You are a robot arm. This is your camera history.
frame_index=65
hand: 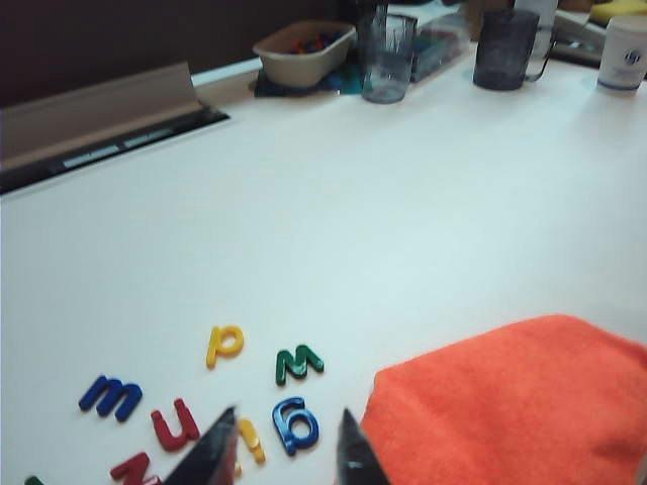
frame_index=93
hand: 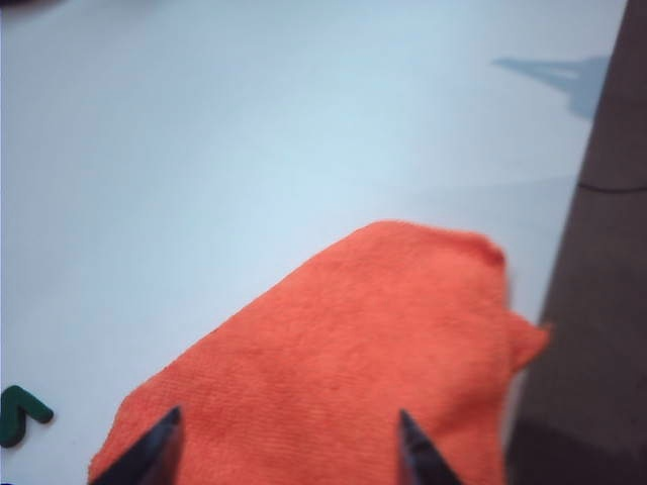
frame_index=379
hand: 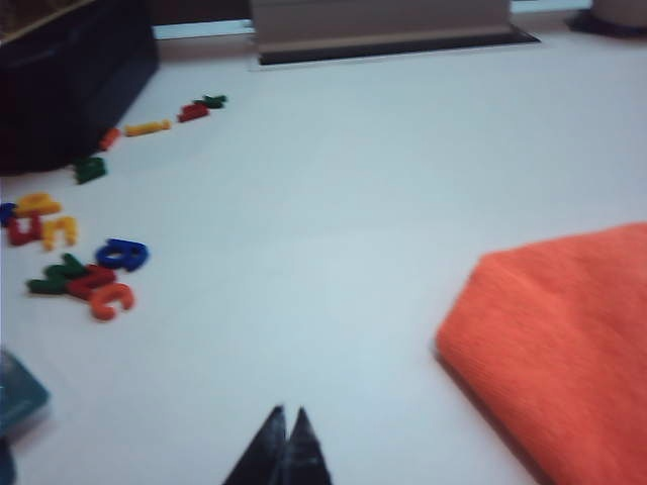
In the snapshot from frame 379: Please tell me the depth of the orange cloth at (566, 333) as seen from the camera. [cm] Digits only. 22.9
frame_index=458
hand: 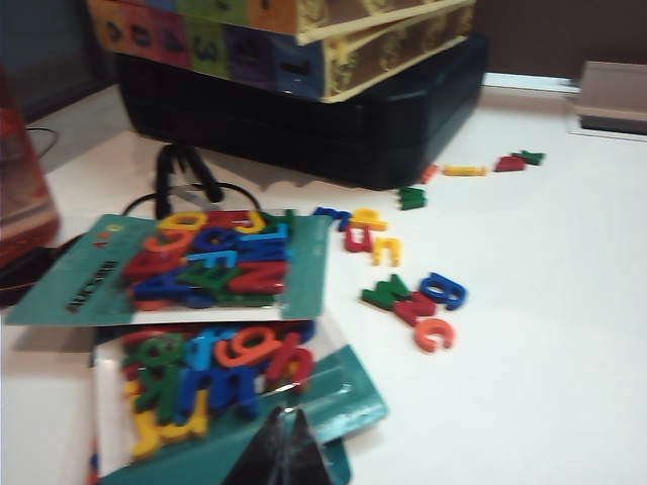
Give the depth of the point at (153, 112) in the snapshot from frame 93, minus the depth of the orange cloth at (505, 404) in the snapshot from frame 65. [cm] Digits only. 7.0
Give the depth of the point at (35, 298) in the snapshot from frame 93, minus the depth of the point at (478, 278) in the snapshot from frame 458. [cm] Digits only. -9.2
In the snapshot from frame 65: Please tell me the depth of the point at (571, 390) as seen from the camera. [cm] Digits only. 26.7
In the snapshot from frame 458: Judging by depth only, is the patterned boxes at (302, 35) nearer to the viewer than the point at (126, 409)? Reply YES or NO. NO
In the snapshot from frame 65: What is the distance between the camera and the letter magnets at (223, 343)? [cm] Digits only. 31.9
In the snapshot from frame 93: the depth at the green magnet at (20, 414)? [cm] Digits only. 18.9
